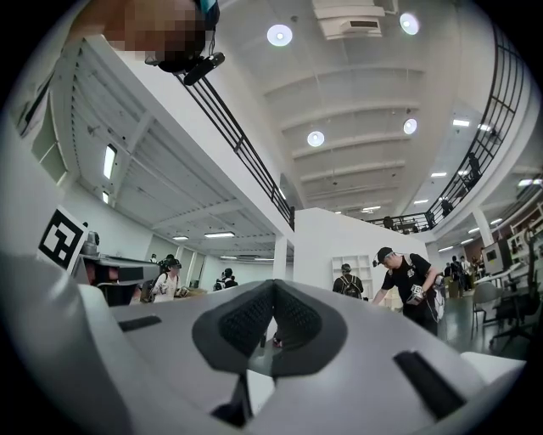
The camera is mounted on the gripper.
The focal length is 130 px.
**Which sits further from the lens, the spot at 254,156 or the spot at 257,122?
A) the spot at 257,122 B) the spot at 254,156**
A)

**Which sits further from the lens, the spot at 305,100 or the spot at 198,194?
A) the spot at 305,100 B) the spot at 198,194**
A)

**Which sits further from the lens, the spot at 351,174 or the spot at 359,113?
A) the spot at 359,113 B) the spot at 351,174**
B)

**Let me know the depth of the spot at 166,132.
A) 2.3 m B) 1.3 m**
B)

**need distance the spot at 166,132 to the spot at 257,122
A) 0.8 m B) 2.9 m C) 1.5 m D) 5.6 m**
B)

**So how far is the spot at 305,100 from the spot at 198,194?
A) 4.6 m B) 7.8 m C) 2.8 m**
A)

